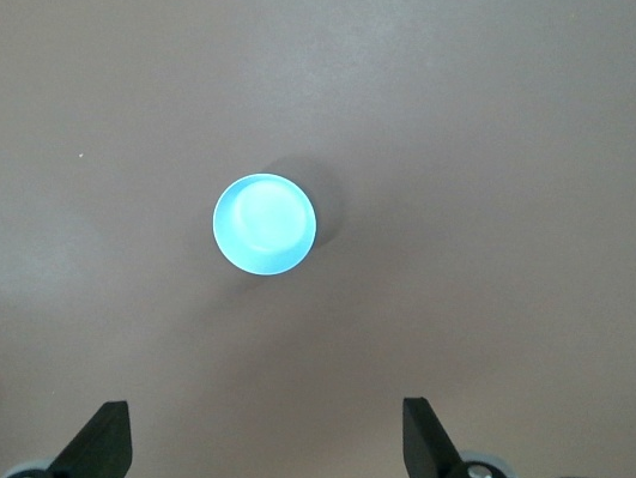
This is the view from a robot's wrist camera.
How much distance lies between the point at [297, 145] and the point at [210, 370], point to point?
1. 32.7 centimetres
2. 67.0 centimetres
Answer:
1.
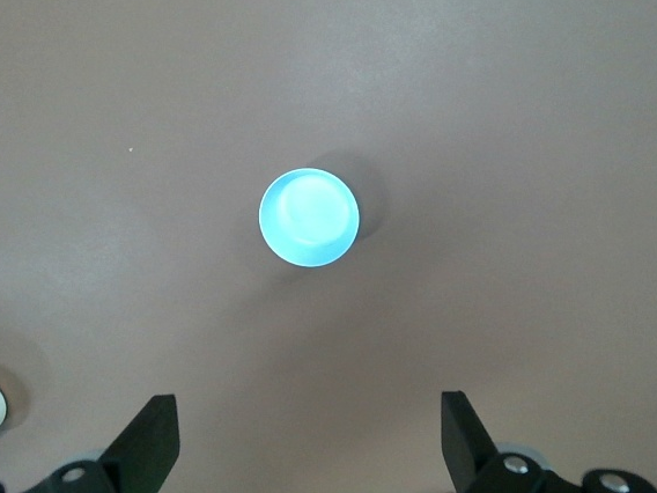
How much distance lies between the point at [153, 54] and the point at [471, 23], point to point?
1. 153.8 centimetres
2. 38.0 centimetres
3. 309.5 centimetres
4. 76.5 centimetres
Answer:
2.
